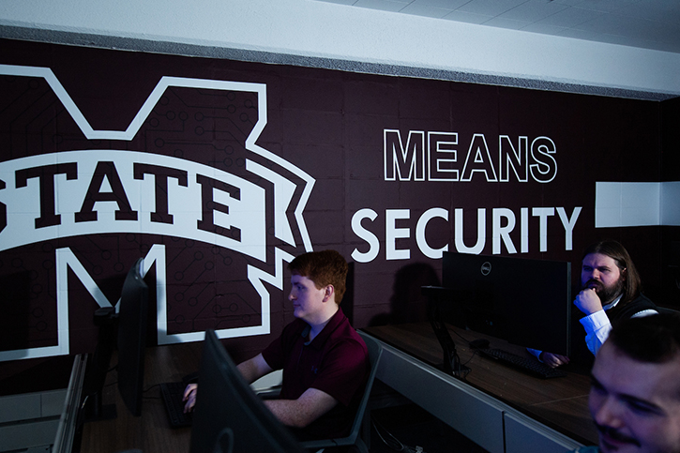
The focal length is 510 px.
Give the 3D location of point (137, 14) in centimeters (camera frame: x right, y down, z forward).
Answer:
(-111, -116, 271)

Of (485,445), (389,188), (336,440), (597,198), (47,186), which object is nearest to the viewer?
(336,440)

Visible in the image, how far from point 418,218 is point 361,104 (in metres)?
0.91

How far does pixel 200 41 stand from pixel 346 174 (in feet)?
4.13

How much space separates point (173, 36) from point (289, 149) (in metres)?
0.97

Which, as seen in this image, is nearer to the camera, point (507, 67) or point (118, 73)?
point (118, 73)

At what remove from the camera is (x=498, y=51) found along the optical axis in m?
3.70

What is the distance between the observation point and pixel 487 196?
3919mm

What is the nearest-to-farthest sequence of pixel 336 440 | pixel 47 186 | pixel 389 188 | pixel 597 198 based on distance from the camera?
pixel 336 440 → pixel 47 186 → pixel 389 188 → pixel 597 198

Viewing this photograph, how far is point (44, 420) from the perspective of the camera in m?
2.75

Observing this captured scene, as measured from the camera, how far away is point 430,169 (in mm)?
3717

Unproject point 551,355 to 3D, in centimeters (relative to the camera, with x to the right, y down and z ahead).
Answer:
(102, 63, 252)

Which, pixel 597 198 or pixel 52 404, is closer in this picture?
pixel 52 404

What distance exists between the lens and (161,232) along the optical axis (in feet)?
9.76

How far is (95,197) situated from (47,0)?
3.44 feet

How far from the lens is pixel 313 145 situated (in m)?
3.37

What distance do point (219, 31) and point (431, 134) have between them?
1.65 metres

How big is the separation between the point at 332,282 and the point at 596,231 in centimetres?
314

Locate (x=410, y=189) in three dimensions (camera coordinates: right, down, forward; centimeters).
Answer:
(50, -26, 366)

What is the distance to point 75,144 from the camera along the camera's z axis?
2.77 m

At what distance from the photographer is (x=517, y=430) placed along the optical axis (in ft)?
6.50

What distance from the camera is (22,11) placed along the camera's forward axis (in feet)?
8.15

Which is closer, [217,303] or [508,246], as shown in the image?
[217,303]
